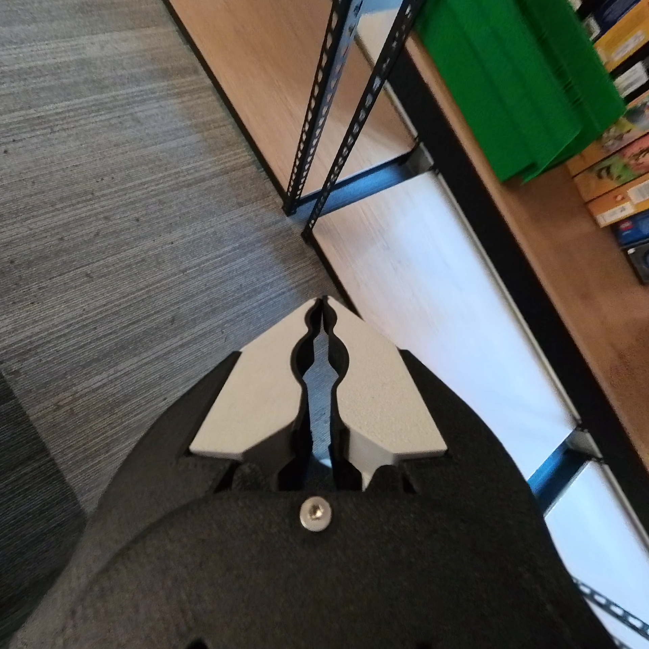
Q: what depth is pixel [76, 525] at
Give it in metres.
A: around 0.713 m
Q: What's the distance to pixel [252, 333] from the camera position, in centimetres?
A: around 91.0 cm
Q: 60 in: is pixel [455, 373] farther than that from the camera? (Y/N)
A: N
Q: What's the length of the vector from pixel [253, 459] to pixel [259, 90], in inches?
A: around 48.7 in
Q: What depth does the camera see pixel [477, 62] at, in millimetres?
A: around 338 mm
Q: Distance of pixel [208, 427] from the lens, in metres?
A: around 0.070 m
